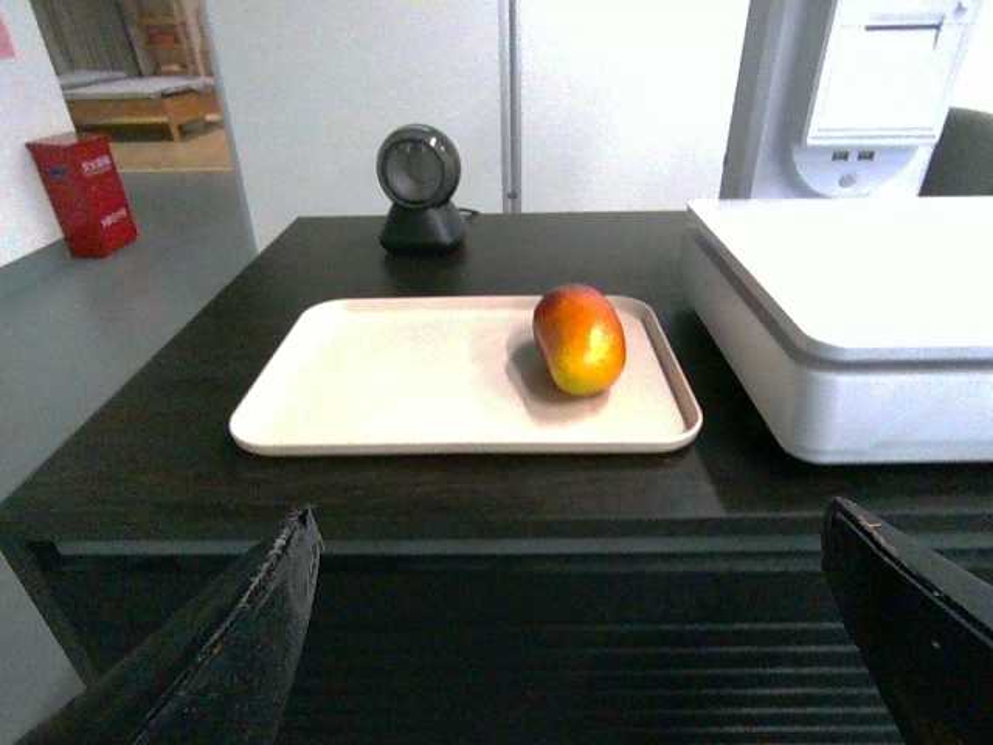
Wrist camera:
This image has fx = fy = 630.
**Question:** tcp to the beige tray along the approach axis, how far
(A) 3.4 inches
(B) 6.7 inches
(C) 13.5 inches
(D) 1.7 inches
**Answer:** (C) 13.5 inches

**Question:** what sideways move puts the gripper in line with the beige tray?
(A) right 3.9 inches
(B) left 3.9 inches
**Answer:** (B) left 3.9 inches

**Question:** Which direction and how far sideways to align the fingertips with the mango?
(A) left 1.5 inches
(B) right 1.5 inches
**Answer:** (B) right 1.5 inches

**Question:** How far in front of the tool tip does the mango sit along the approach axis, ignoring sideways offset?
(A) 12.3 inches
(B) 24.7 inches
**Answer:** (A) 12.3 inches

